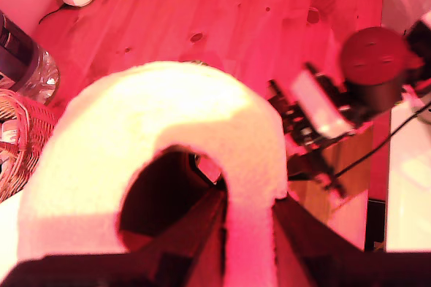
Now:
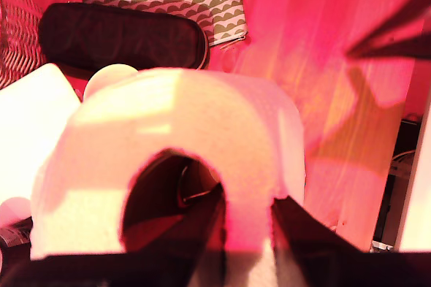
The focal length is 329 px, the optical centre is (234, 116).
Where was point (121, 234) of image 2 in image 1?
moved
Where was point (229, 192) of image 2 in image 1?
moved
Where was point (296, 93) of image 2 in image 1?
hidden
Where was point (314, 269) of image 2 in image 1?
on the gripper
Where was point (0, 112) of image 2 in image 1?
[19, 210]
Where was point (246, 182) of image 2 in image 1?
moved
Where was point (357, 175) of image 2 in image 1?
hidden
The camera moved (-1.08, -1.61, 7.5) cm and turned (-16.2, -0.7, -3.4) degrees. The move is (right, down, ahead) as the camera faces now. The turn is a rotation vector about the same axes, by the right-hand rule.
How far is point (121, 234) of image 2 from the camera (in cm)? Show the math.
In image 1: it moved, so can't triangulate
Depth by eye ≈ 10.9 cm
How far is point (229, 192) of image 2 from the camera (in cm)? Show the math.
In image 1: it moved, so can't triangulate
Depth by eye ≈ 10.7 cm
